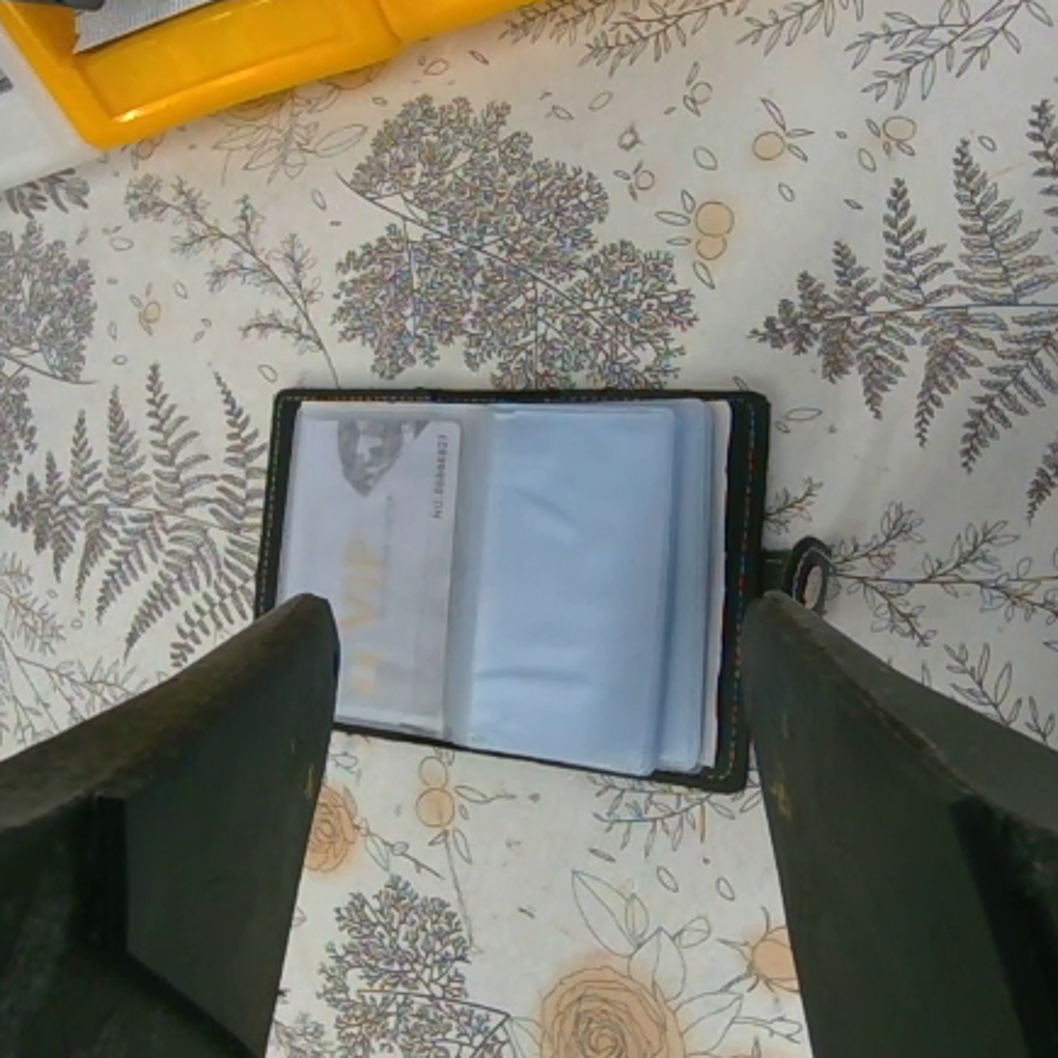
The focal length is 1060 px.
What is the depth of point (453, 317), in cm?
32.1
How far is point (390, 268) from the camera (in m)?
0.332
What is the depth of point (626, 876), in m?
0.281
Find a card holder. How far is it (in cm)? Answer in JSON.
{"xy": [514, 694], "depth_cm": 28.7}
